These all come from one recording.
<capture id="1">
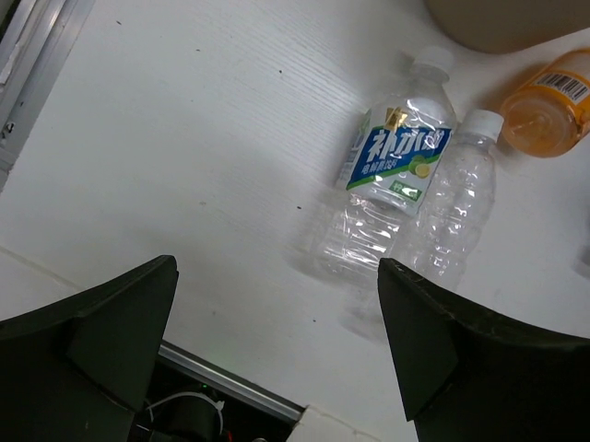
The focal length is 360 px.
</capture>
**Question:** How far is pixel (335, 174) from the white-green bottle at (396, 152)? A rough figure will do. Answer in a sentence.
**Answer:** The Euclidean distance from pixel (335, 174) to the white-green bottle at (396, 152) measures 7 cm.

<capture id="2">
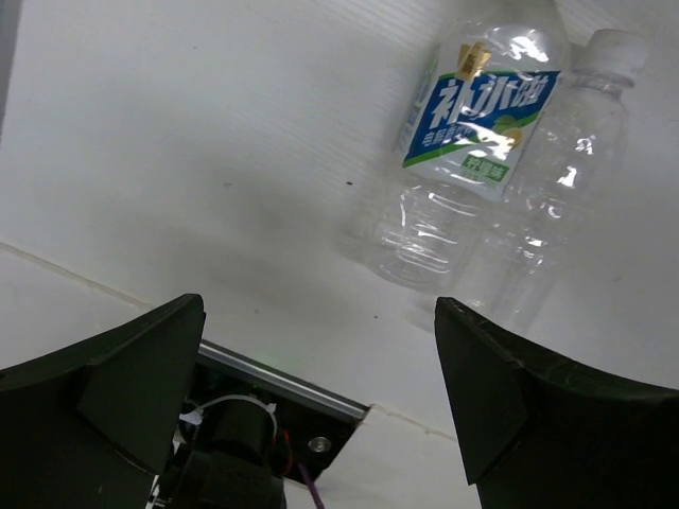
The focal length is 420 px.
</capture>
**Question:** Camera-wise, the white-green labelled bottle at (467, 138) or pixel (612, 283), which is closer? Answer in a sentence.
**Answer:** Of the two, the white-green labelled bottle at (467, 138) and pixel (612, 283), the one nearest the camera is the white-green labelled bottle at (467, 138).

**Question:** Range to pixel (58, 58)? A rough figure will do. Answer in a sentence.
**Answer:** The camera's distance to pixel (58, 58) comes out to 27 cm.

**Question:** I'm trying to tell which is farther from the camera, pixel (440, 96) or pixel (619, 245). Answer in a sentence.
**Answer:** Ranking pixel (440, 96) and pixel (619, 245) by depth, the farther comes out as pixel (619, 245).

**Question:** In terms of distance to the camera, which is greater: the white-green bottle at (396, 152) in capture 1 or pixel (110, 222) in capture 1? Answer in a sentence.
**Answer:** As for the white-green bottle at (396, 152) in capture 1 and pixel (110, 222) in capture 1, the farther away is pixel (110, 222) in capture 1.

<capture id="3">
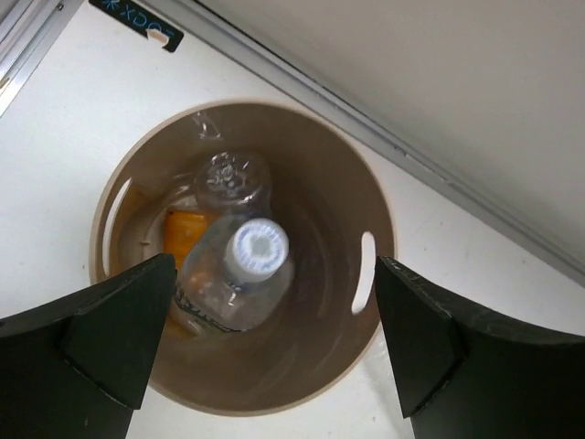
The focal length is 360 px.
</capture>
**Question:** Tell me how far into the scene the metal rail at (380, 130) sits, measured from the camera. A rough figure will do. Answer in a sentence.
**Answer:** The metal rail at (380, 130) sits 55 cm from the camera.

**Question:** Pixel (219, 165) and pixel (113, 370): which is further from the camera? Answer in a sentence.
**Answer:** Of pixel (219, 165) and pixel (113, 370), the one farther from the camera is pixel (219, 165).

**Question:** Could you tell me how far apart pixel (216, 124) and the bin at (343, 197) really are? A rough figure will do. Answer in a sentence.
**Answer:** In the real scene, pixel (216, 124) and the bin at (343, 197) are separated by 11 cm, point to point.

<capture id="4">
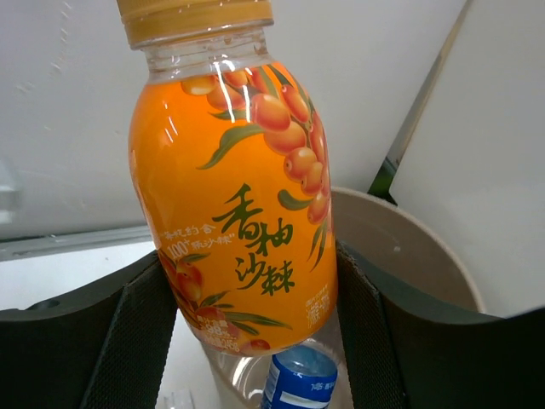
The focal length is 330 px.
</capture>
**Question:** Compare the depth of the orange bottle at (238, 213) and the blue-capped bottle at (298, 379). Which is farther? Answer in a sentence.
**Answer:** Between the orange bottle at (238, 213) and the blue-capped bottle at (298, 379), the more distant from the lens is the blue-capped bottle.

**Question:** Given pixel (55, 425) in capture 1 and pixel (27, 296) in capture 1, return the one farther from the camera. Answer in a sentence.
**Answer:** Between pixel (55, 425) in capture 1 and pixel (27, 296) in capture 1, the greater distance from the camera belongs to pixel (27, 296) in capture 1.

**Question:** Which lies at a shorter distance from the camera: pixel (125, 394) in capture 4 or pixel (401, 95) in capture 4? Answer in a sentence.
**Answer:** The nearer to the camera, of pixel (125, 394) in capture 4 and pixel (401, 95) in capture 4, is pixel (125, 394) in capture 4.

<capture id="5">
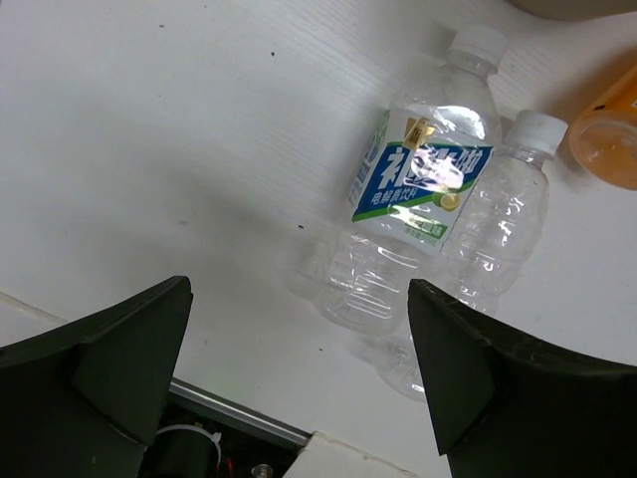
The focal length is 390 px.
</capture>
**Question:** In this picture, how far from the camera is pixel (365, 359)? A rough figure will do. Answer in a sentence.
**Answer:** Seen from the camera, pixel (365, 359) lies at a depth of 34 cm.

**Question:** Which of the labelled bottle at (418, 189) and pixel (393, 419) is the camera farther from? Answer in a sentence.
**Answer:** From the camera's viewpoint, the farther of the labelled bottle at (418, 189) and pixel (393, 419) is pixel (393, 419).

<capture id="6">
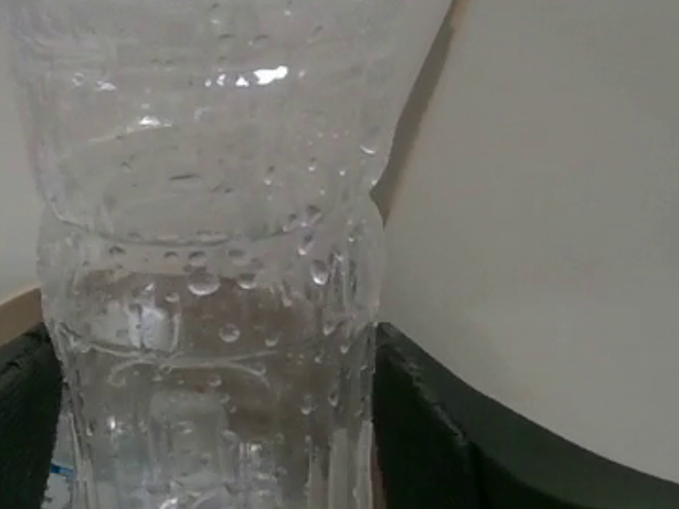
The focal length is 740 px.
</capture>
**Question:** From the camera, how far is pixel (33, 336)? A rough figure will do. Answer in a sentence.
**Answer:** The estimated depth of pixel (33, 336) from the camera is 13 cm.

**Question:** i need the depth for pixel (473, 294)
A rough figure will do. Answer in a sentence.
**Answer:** The distance from the camera to pixel (473, 294) is 58 cm.

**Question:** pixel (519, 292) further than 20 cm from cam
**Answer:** yes

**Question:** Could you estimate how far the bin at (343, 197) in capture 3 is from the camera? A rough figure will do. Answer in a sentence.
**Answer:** The distance between the lens and the bin at (343, 197) in capture 3 is 29 cm.

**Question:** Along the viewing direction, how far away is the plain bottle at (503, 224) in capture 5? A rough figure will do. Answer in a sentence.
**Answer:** Relative to the camera, the plain bottle at (503, 224) in capture 5 sits at a depth of 24 cm.

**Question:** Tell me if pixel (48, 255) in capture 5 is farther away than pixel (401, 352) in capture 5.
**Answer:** no

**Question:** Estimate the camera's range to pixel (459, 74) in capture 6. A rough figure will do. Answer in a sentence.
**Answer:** From the look of it, pixel (459, 74) in capture 6 is 57 cm from the camera.

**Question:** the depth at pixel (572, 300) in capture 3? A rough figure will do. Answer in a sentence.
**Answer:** From where the picture was taken, pixel (572, 300) in capture 3 is about 65 cm away.

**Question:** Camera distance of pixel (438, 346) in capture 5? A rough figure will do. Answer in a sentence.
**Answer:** In camera coordinates, pixel (438, 346) in capture 5 has a depth of 11 cm.

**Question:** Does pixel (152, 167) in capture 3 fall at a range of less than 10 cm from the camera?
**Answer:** no

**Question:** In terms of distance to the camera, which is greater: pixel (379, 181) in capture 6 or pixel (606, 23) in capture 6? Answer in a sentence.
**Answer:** Of pixel (379, 181) in capture 6 and pixel (606, 23) in capture 6, the camera is farther from pixel (379, 181) in capture 6.

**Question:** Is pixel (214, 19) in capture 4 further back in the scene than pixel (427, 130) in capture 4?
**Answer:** no

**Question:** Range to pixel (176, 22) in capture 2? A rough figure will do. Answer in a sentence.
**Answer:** The distance from the camera to pixel (176, 22) in capture 2 is 26 cm.

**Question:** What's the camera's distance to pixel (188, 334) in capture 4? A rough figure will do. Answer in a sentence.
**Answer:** The depth of pixel (188, 334) in capture 4 is 44 cm.

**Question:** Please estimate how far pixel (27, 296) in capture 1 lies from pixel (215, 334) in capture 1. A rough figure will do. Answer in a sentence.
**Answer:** The vector from pixel (27, 296) in capture 1 to pixel (215, 334) in capture 1 has a length of 17 cm.

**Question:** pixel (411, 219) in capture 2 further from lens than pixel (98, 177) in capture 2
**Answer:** no

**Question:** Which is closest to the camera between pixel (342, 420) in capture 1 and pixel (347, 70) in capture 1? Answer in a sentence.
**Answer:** Looking at pixel (342, 420) in capture 1 and pixel (347, 70) in capture 1, what sits nearer the lens is pixel (347, 70) in capture 1.

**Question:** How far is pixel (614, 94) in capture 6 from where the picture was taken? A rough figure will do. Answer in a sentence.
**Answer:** Pixel (614, 94) in capture 6 lies at roughly 46 cm from the camera.

